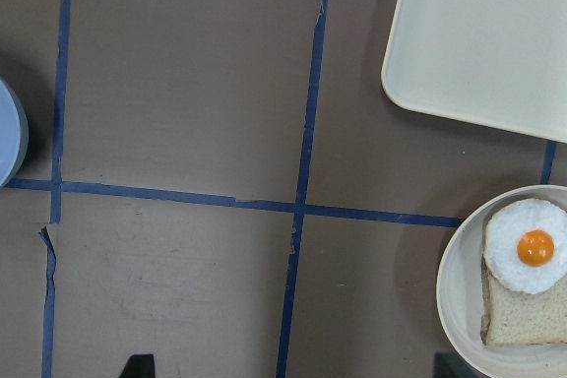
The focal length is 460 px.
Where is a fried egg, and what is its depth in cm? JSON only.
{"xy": [526, 233], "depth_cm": 43.0}
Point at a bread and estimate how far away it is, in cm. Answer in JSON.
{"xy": [518, 317], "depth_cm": 45.0}
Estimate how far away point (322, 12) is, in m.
0.432
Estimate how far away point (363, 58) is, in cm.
43.7
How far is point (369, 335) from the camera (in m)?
0.469
